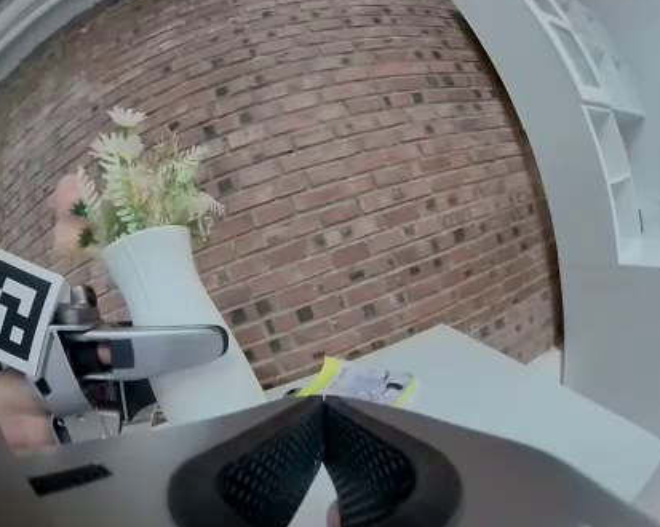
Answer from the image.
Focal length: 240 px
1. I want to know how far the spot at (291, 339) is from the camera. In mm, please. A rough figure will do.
656
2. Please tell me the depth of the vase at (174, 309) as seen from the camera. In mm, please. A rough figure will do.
158
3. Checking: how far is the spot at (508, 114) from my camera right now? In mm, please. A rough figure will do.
742
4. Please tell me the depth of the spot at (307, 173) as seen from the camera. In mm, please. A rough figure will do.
652
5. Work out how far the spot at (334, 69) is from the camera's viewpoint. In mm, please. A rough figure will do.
653
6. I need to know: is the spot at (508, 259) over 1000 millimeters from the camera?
No
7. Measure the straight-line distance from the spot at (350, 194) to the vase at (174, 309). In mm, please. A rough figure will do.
586
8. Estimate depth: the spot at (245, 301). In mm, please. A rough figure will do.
637
